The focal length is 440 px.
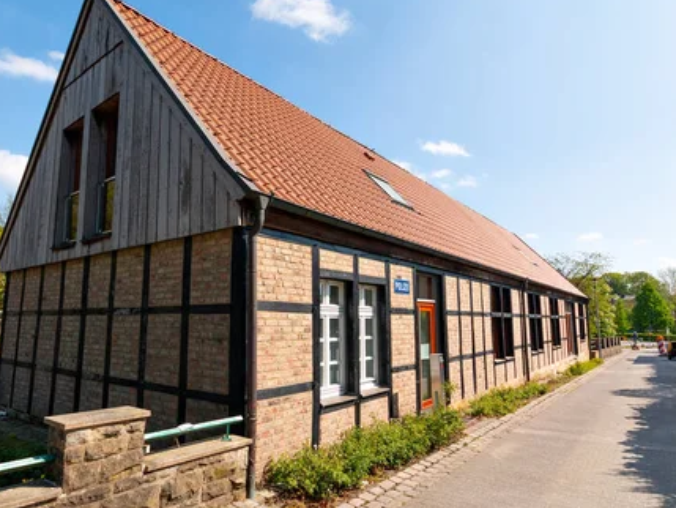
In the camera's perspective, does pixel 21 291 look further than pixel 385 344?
Yes

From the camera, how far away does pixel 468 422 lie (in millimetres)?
8511

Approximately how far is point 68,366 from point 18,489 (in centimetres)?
475

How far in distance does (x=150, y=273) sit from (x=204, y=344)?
1.58 metres

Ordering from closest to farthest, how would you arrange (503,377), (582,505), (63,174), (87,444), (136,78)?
(87,444) < (582,505) < (136,78) < (63,174) < (503,377)

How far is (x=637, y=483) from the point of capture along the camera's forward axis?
545 cm

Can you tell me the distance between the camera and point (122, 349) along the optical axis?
619cm

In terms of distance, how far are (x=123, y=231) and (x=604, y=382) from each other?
16.4 metres

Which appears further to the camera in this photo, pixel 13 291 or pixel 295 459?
pixel 13 291

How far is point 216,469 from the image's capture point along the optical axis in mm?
4172

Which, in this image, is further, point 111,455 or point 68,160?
point 68,160

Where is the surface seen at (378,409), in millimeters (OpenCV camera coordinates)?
(611, 2375, 6791)

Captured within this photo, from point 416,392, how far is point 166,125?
19.5 ft

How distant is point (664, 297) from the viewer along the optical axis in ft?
238

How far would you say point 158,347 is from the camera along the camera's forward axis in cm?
567

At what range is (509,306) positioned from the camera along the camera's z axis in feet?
43.6

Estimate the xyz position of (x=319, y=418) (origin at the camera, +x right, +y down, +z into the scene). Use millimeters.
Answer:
(-251, 2079, 5559)

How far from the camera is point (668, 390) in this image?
552 inches

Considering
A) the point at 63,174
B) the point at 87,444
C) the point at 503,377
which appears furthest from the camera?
the point at 503,377

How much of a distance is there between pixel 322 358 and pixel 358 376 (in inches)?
27.6

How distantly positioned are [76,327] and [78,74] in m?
4.79

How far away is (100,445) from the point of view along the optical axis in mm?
3369

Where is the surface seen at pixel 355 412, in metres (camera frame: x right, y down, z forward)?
(0.23, 2.24, 6.26)
